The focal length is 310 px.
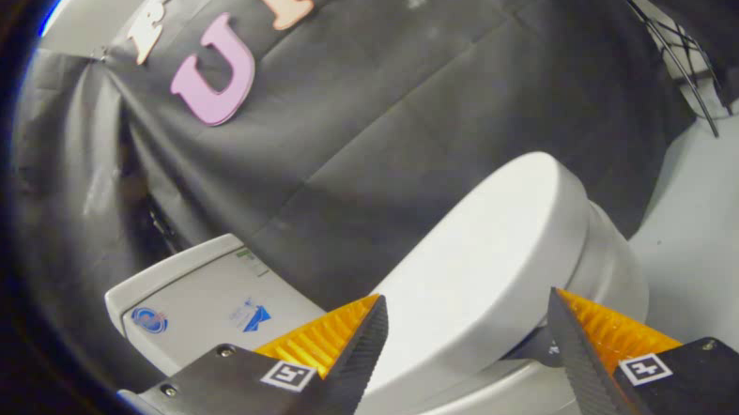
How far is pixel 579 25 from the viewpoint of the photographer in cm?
48.8

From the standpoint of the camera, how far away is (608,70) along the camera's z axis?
50.0 cm

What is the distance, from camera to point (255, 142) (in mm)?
784

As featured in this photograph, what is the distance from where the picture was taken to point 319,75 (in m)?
0.699

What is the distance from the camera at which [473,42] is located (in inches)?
22.40

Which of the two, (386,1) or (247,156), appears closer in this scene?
(386,1)

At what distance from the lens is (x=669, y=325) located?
11.66 inches

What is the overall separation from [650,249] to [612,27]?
2.223 feet

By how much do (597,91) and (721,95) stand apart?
0.595 meters

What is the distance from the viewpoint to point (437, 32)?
59.2 centimetres

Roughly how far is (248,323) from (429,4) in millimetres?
831

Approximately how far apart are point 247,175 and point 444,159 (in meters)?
0.534

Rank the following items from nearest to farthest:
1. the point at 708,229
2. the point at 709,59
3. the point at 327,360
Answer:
the point at 327,360 < the point at 708,229 < the point at 709,59

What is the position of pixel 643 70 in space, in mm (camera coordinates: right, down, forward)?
(697, -423, 493)

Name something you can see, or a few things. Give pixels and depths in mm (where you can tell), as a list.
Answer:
- floor (724, 254): 260 mm
- tank (190, 297)
- toilet lid (491, 264)

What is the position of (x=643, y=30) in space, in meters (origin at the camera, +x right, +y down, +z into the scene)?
(0.754, -0.611, 0.480)

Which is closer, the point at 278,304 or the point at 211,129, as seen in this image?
the point at 278,304

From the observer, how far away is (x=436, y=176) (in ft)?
2.191
